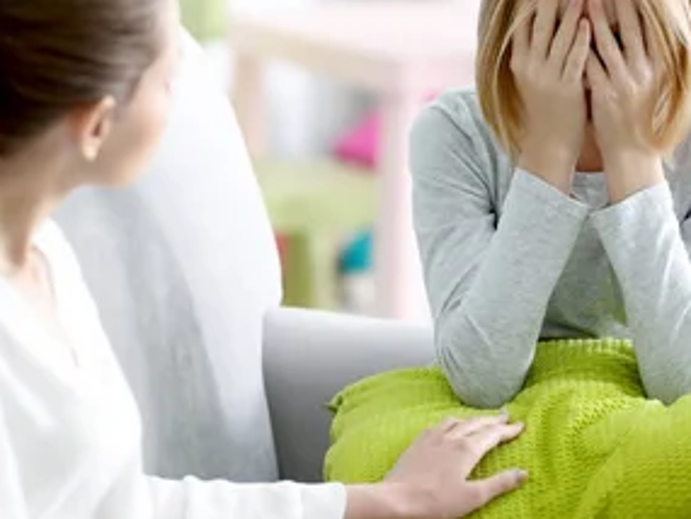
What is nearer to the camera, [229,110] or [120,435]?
[120,435]

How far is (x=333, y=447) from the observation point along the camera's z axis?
12.2 feet

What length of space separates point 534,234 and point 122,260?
0.41 meters

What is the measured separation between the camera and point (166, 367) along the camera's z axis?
379cm

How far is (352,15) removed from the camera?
254 inches

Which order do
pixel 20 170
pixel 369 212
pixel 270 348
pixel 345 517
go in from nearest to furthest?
pixel 20 170
pixel 345 517
pixel 270 348
pixel 369 212

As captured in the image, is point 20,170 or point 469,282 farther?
point 469,282

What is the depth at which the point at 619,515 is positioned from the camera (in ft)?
11.2

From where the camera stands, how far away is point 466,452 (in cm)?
350

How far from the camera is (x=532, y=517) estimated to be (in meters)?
3.46

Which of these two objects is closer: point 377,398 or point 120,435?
point 120,435

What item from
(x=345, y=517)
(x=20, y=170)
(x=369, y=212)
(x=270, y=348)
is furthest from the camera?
(x=369, y=212)

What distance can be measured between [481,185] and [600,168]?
10 cm

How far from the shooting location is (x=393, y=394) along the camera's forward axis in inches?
147

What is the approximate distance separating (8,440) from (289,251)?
146 inches

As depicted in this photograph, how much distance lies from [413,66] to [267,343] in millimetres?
1813

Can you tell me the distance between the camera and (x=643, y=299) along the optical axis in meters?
3.55

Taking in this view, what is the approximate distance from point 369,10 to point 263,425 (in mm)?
2656

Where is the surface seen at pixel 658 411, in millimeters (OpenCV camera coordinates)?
(242, 117, 3465)

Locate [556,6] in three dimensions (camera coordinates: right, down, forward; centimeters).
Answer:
(16, -20, 351)

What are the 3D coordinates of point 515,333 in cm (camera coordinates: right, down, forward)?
(14, 6, 358)

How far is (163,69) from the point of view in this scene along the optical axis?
296cm

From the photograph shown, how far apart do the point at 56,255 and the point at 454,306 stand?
59cm
